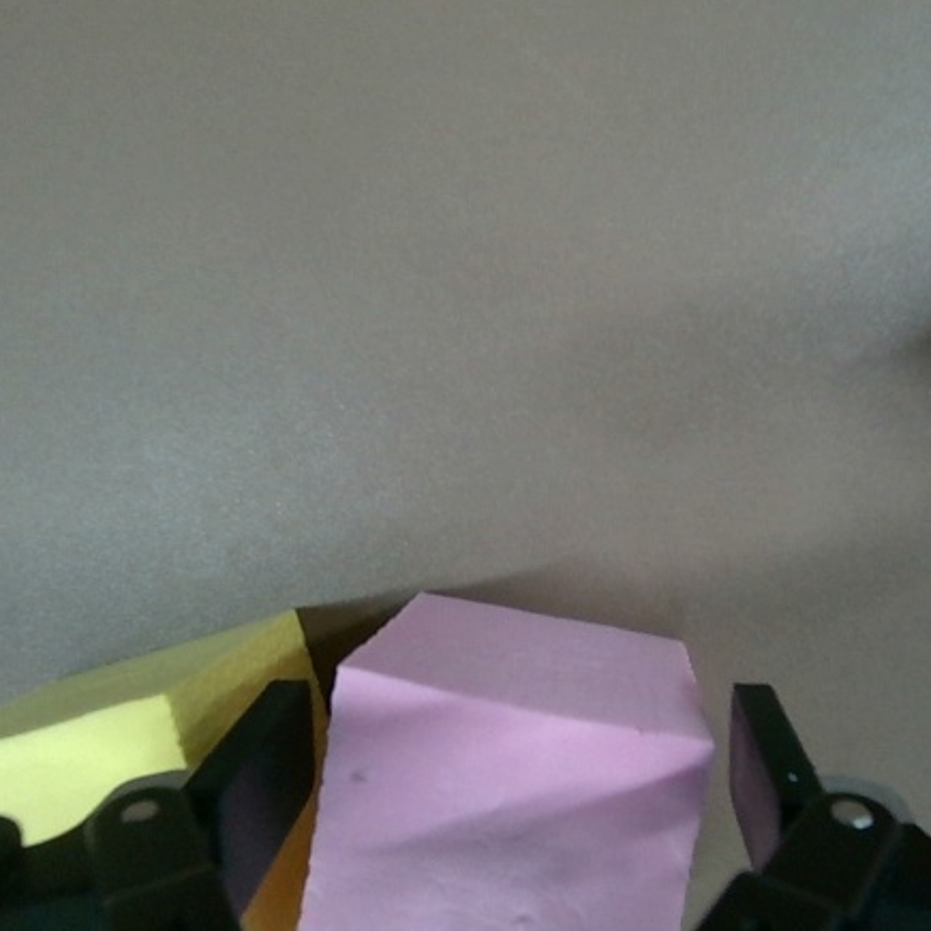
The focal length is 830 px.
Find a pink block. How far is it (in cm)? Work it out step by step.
Location: (514, 780)
Edges: (328, 757), (699, 811)
Size in pixels = √((699 − 328)² + (811 − 757)²) = 375 px
True size ≈ 6.1 cm
Depth = focal length × true size / size in pixels = 830 × 6.1 / 375 = 13.5 cm
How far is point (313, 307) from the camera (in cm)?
19.4
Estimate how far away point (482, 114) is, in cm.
19.2
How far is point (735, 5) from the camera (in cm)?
18.9
